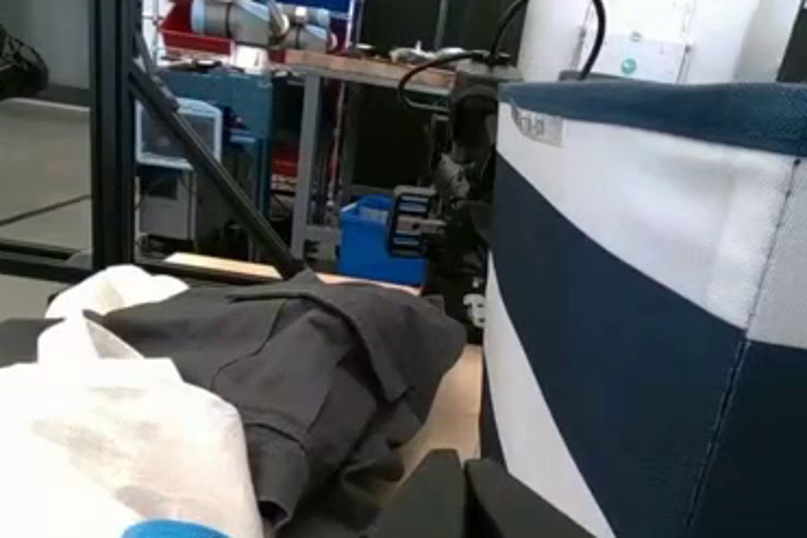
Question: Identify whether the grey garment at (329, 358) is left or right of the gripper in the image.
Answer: Left!

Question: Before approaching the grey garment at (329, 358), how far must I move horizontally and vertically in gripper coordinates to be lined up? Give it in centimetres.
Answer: You'd move 5.4 cm left and 10.0 cm down.

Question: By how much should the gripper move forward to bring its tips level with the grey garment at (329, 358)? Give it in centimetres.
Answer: About 32.9 cm along the axis.

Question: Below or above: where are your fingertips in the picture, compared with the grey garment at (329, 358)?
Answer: The fingertips appear below the grey garment at (329, 358) in the picture.

